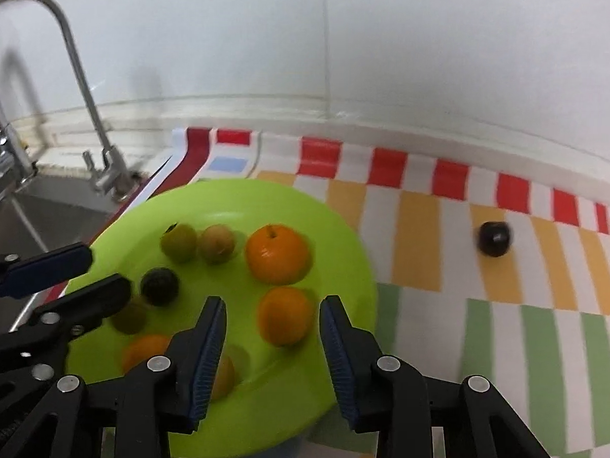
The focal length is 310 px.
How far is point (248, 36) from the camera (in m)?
0.269
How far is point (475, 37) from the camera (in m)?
0.196
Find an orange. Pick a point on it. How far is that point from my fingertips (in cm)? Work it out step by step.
Where the fingertips would meet: at (275, 307), depth ≈ 12.9 cm
Orange: at (277, 255), depth ≈ 19.1 cm
Ahead = object depth − fingertip depth = 19.1 − 12.9 = 6.2 cm
Right of the fingertips ≈ 0.2 cm
Down from the fingertips ≈ -1.5 cm
Straight-line distance = √(ahead² + right² + down²) = √(6.2² + 0.2² + (-1.5)²) = 6.4 cm
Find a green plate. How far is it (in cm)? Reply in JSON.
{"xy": [283, 390], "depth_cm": 14.9}
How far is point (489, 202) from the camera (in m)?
0.252
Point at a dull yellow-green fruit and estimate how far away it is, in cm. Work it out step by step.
Location: (218, 241)
Opposite edges: (216, 224), (216, 264)
Apparent size = 264 − 224 = 40 px
Physical size ≈ 2.8 cm
Distance = focal length × physical size / apparent size = 310 × 2.8 / 40 = 21.7 cm
